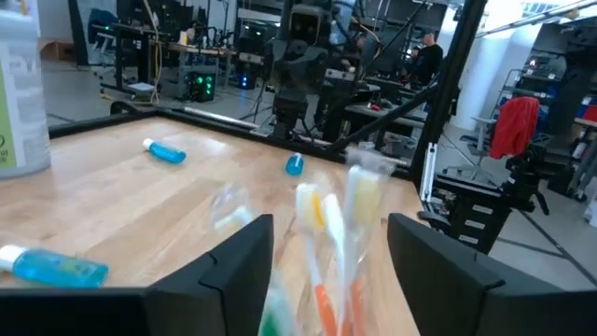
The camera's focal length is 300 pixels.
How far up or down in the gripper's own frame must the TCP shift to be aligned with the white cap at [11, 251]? Down by 10.9 cm
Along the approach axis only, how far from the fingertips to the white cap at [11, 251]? 13.7 cm
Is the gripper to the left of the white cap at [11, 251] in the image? No
